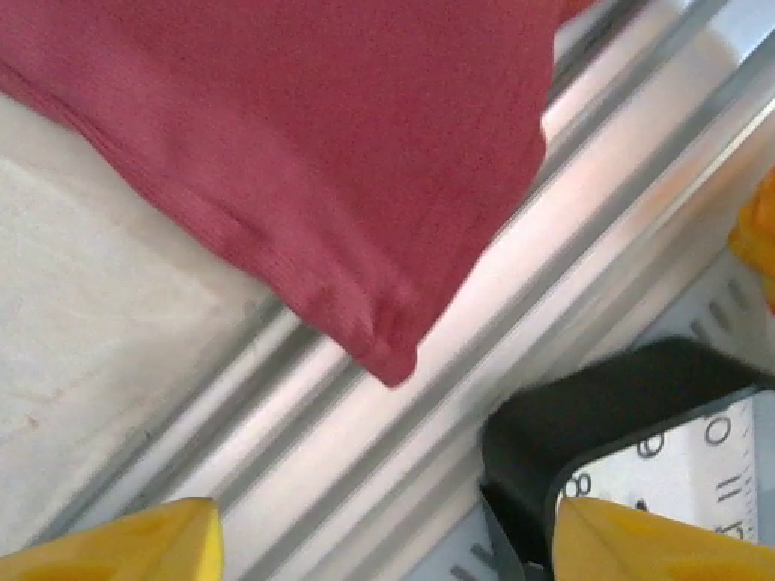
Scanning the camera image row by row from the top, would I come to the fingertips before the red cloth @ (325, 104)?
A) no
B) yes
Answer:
A
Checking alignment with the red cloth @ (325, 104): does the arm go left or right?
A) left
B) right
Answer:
A
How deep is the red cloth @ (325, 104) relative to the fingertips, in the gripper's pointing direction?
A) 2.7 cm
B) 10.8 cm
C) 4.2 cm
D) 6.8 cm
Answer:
B
